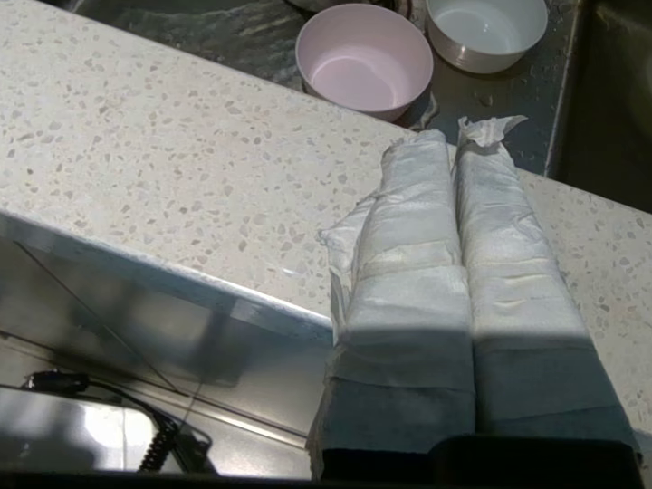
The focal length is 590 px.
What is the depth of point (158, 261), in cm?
22.2
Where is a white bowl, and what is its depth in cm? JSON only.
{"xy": [484, 0], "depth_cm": 60.9}
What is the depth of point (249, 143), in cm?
25.2
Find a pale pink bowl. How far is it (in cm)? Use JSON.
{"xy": [363, 48], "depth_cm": 55.8}
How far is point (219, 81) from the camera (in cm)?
26.5
